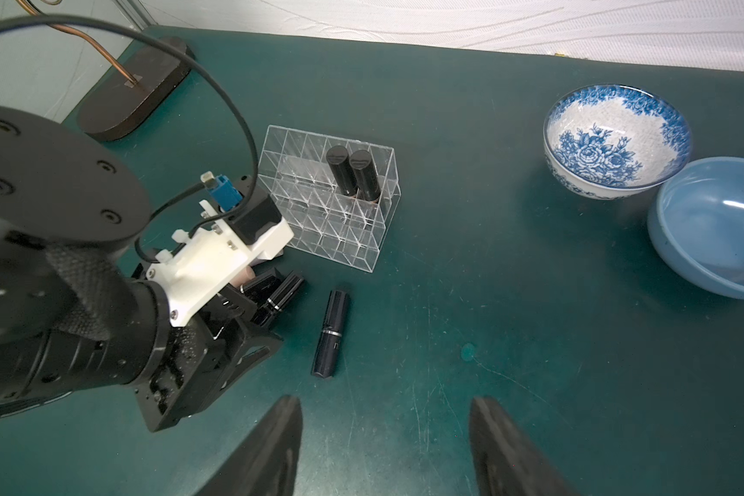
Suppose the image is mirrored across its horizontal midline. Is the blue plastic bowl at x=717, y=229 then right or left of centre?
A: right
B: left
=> A
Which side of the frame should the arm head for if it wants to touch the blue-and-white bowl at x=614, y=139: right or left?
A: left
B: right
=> B
